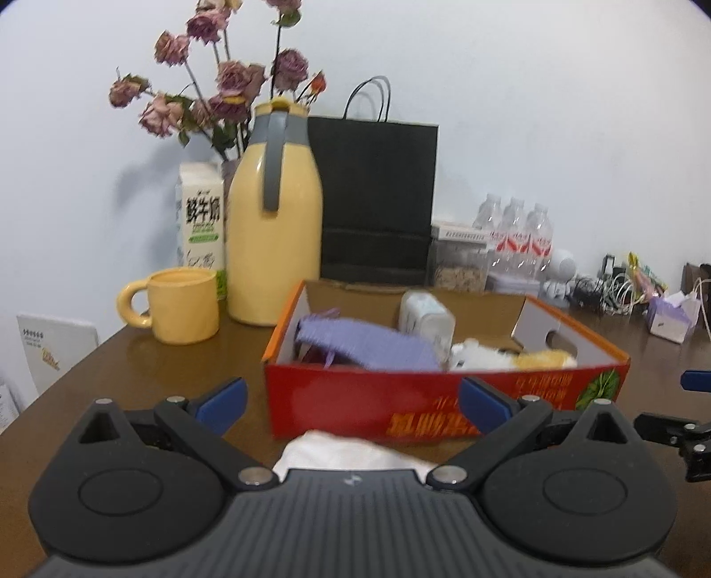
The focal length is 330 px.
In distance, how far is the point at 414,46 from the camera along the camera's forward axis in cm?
55.9

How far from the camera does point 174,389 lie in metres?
0.279

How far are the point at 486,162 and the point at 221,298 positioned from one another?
0.605 metres

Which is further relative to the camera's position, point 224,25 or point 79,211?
point 79,211

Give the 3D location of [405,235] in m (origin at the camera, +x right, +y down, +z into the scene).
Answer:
(0.090, -0.107, 0.564)

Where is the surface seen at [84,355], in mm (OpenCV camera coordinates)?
(-778, 167, 713)

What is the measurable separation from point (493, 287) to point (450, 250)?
12.3 cm

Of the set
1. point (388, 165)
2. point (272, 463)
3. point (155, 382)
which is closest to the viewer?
point (272, 463)

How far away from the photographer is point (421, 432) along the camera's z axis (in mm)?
230

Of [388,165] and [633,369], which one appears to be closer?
[633,369]

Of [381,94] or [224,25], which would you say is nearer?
[224,25]

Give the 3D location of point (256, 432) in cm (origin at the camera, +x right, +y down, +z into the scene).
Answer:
(-7.7, 10.7, 24.0)

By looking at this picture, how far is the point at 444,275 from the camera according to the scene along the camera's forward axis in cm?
57.8

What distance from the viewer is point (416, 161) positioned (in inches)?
20.81

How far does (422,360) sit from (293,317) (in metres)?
0.129

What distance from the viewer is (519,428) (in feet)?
0.246

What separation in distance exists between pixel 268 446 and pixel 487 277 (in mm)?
539

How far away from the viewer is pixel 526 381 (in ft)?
0.720

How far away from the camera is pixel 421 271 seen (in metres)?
0.580

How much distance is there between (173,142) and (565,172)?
915 mm

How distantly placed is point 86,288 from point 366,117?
0.816m

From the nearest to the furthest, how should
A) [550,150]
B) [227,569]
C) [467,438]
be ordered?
[227,569]
[467,438]
[550,150]

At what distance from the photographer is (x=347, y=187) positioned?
21.59 inches
